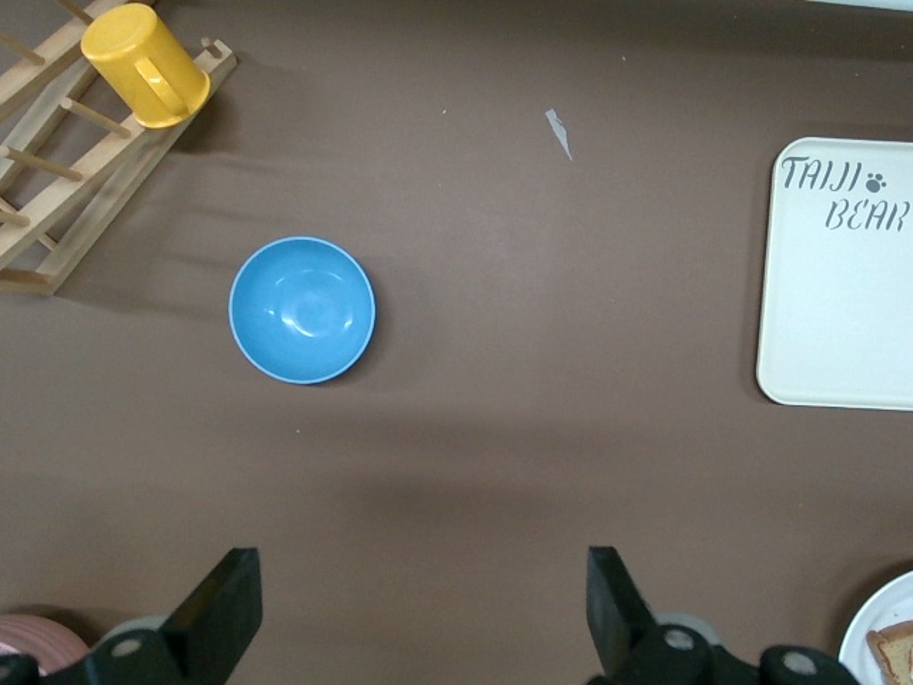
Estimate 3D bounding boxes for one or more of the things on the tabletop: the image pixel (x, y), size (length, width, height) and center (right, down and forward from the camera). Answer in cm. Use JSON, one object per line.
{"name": "blue bowl", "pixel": [301, 310], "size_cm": [13.3, 13.0, 4.3], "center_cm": [-14.5, -3.2, 53.9]}

